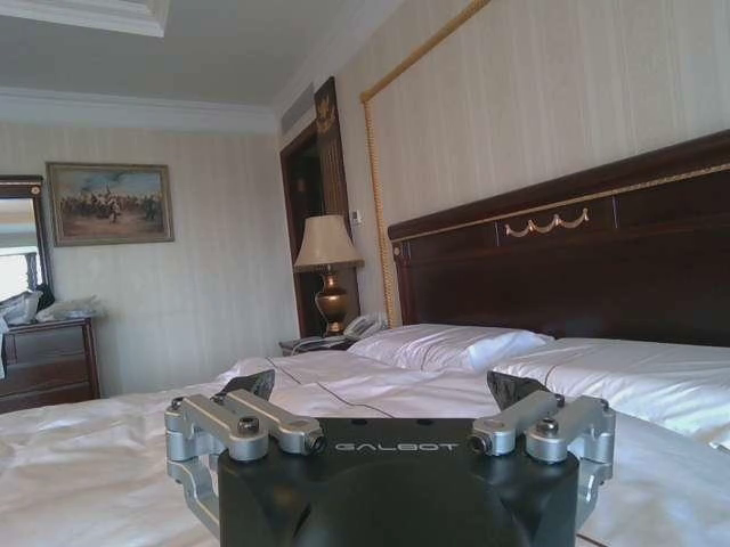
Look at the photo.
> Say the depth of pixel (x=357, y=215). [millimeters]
2838
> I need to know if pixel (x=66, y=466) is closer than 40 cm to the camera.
nope
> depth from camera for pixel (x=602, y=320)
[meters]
1.389
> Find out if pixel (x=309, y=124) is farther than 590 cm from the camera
nope
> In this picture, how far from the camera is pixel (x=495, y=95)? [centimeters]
173.9
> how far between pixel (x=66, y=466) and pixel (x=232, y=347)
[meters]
2.783
